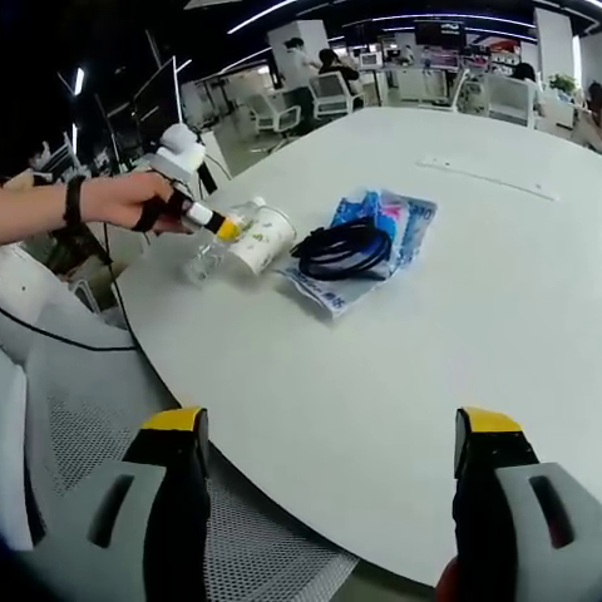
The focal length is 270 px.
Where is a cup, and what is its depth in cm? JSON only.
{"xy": [269, 237], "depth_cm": 32.5}
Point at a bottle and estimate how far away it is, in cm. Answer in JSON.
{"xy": [205, 262], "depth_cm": 37.2}
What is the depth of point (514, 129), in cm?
59.6
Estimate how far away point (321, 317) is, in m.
0.280
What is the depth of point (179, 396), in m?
0.248
